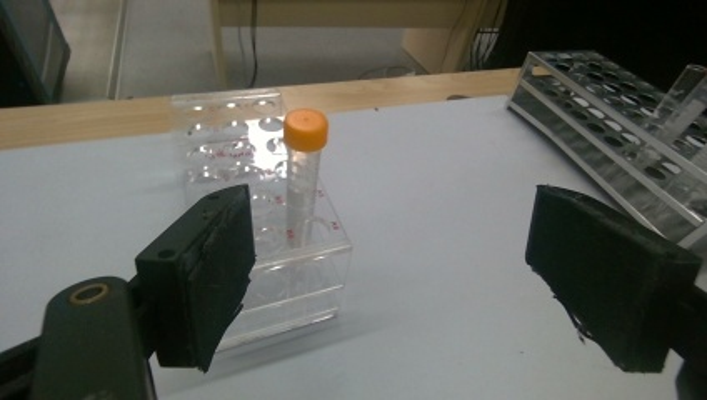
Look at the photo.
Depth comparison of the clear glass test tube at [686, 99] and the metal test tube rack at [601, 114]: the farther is the metal test tube rack.
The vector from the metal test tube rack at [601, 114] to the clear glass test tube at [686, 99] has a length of 8.1 cm.
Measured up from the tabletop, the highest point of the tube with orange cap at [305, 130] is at 12.1 cm.
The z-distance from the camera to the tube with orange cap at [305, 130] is 16.2 cm.
